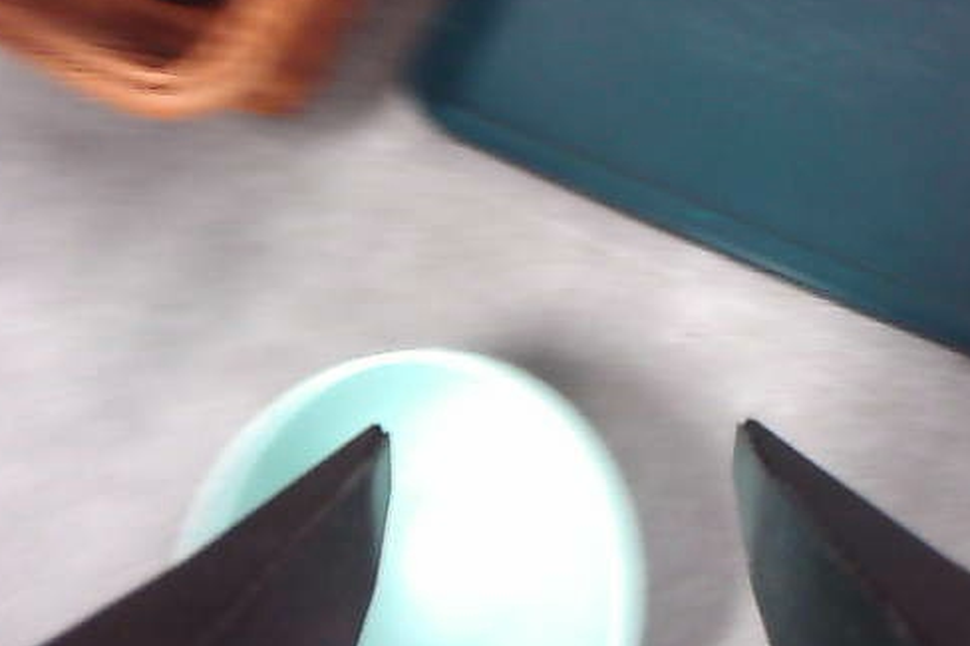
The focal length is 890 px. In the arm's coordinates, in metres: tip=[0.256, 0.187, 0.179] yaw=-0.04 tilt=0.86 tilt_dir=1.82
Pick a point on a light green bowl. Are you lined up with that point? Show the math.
Light green bowl: pixel (509, 593)
Spot straight below the gripper: (725, 567)
Offset right in the picture ≈ -0.064 m
Offset up in the picture ≈ -0.007 m
Picture right, in the arm's axes = (cos(yaw), sin(yaw)) = (cos(-0.04), sin(-0.04)) = (0.999, -0.040)
Picture up, in the arm's axes = (-sin(yaw), cos(yaw)) = (0.040, 0.999)
Move = offset right × picture right + offset up × picture up = -0.064 × (0.999, -0.040) + (-0.007) × (0.040, 0.999) = (-0.064, -0.004) m
New position = tip + move = (0.256, 0.187) + (-0.064, -0.004) = (0.192, 0.183) m
Distance to move = √((-0.064)² + (-0.004)²) = 0.064 m
Lined up (within 0.02 m)? 0.064 ≥ 0.02, so no
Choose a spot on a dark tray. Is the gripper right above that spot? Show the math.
Dark tray: pixel (875, 70)
Spot straight below the gripper: (725, 567)
Offset right in the picture ≈ 0.062 m
Offset up in the picture ≈ 0.153 m
Picture right, in the arm's axes = (cos(yaw), sin(yaw)) = (cos(-0.04), sin(-0.04)) = (0.999, -0.040)
Picture up, in the arm's axes = (-sin(yaw), cos(yaw)) = (0.040, 0.999)
Move = offset right × picture right + offset up × picture up = 0.062 × (0.999, -0.040) + 0.153 × (0.040, 0.999) = (0.068, 0.150) m
New position = tip + move = (0.256, 0.187) + (0.068, 0.150) = (0.324, 0.337) m
Distance to move = √(0.068² + 0.150²) = 0.165 m
Lined up (within 0.02 m)? 0.165 ≥ 0.02, so no
